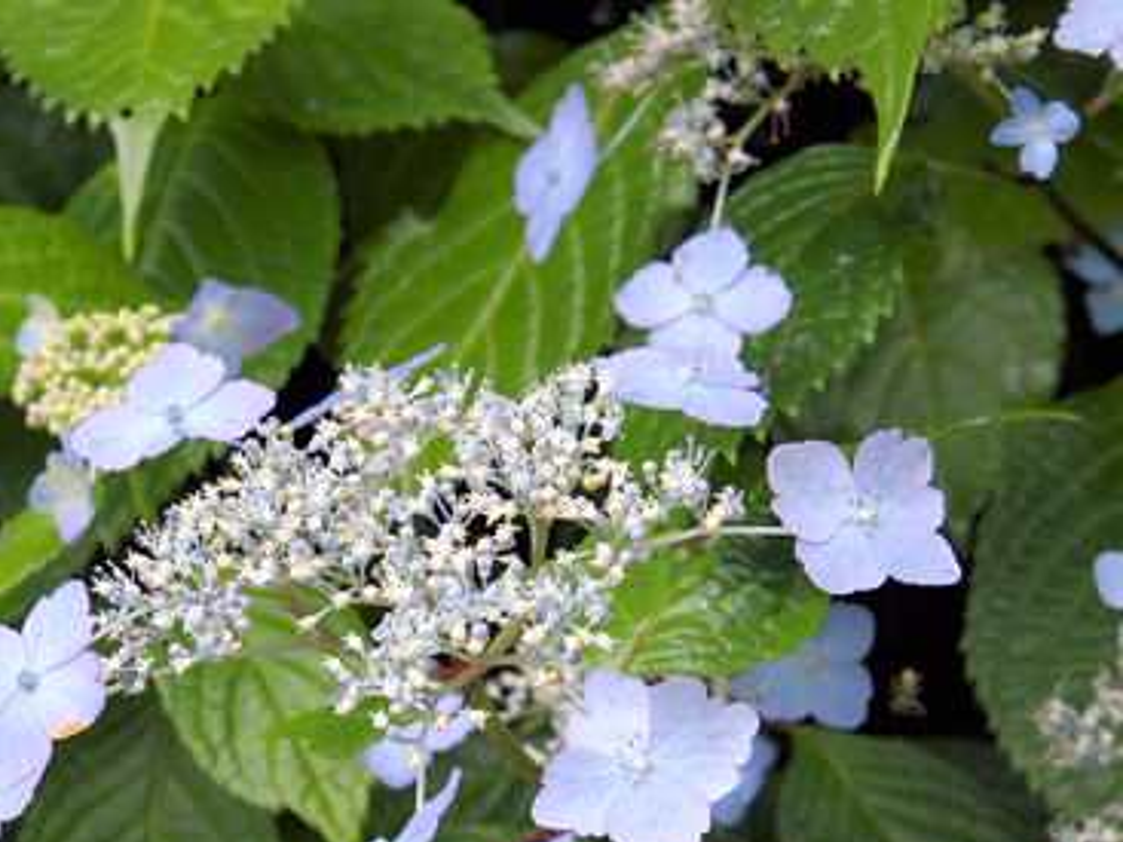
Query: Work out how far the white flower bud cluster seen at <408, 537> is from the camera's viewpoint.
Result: Roughly 11.3 in.
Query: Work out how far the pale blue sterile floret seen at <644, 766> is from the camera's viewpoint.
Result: Roughly 11.0 in.
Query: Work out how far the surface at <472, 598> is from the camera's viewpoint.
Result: Roughly 11.1 in.
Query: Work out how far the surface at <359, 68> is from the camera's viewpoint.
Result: Roughly 16.3 in.
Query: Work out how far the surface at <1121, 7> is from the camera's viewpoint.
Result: Roughly 12.6 in.
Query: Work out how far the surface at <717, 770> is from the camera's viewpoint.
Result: Roughly 11.0 in.
